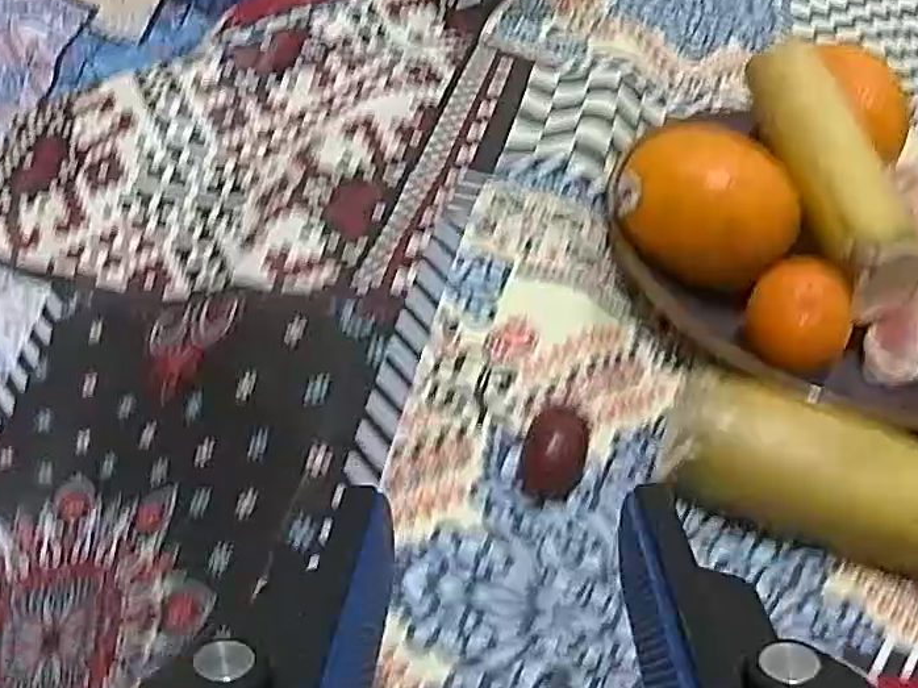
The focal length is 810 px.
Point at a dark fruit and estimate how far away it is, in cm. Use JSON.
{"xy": [555, 455], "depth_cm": 21.2}
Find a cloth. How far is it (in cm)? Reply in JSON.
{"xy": [509, 639], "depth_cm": 18.5}
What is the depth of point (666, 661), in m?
0.082
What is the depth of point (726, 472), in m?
0.204
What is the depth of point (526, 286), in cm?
25.8
